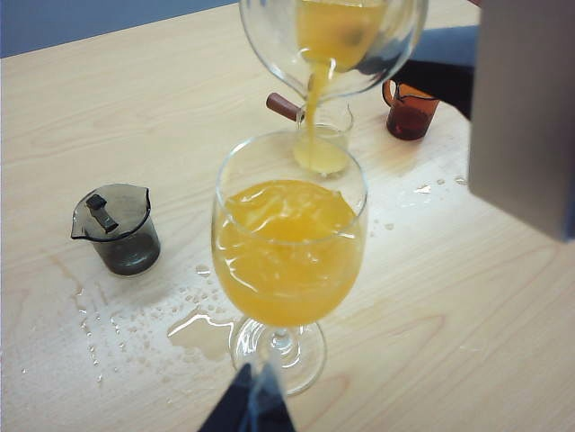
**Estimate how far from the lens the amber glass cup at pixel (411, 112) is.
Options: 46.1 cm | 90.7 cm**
46.1 cm

